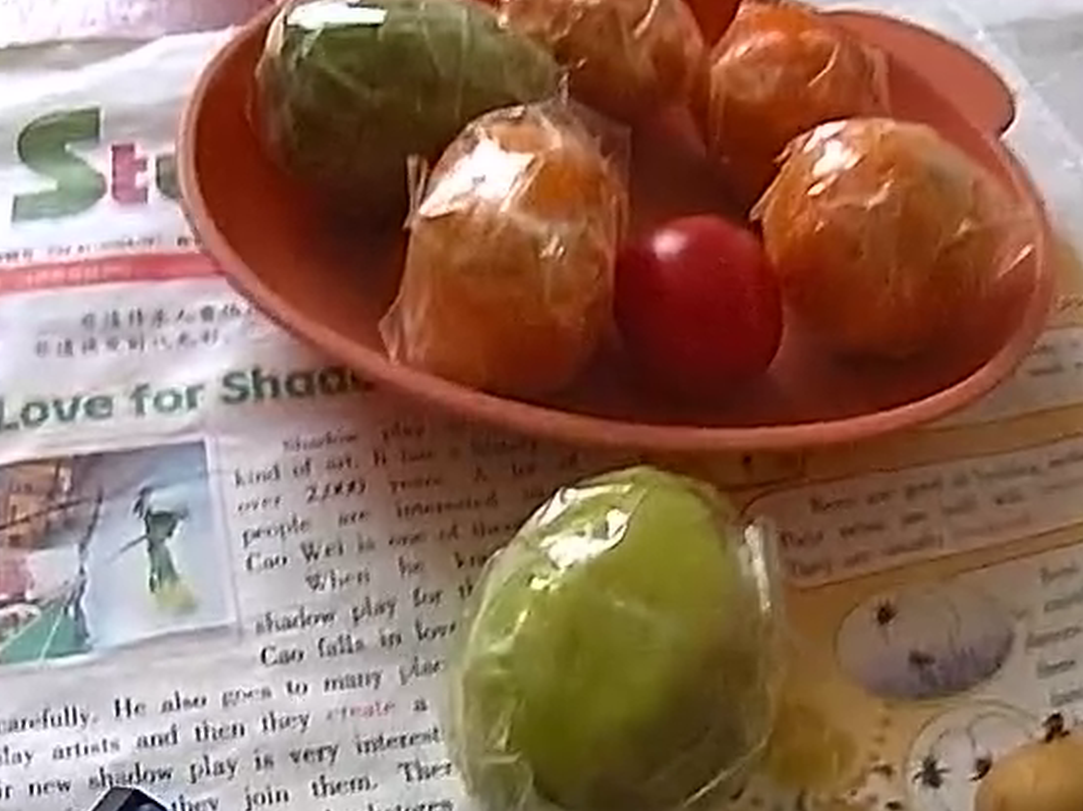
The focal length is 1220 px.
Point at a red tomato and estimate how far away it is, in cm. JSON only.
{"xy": [692, 291], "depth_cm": 19.3}
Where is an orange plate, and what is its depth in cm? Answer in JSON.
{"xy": [354, 266], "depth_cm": 20.3}
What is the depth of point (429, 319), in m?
0.176
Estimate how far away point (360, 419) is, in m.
0.194
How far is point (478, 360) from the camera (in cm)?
17.8
